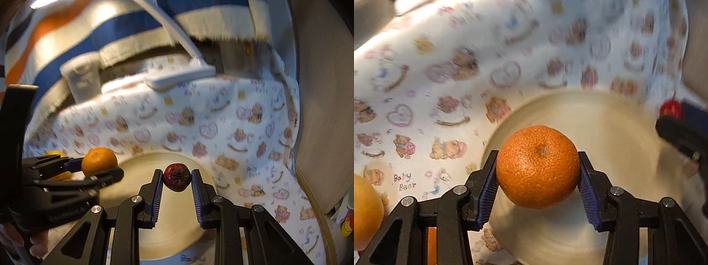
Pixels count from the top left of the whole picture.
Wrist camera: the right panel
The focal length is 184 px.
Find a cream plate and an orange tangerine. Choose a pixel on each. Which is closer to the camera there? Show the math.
Cream plate: at (621, 135), depth ≈ 18.8 cm
Orange tangerine: at (538, 166), depth ≈ 8.5 cm
Comparison: 8.5 < 18.8
Closer: orange tangerine
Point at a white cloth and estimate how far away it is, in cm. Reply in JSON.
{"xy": [441, 87], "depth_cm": 16.8}
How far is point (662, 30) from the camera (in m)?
0.244
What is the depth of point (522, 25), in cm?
16.3
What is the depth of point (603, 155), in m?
0.175
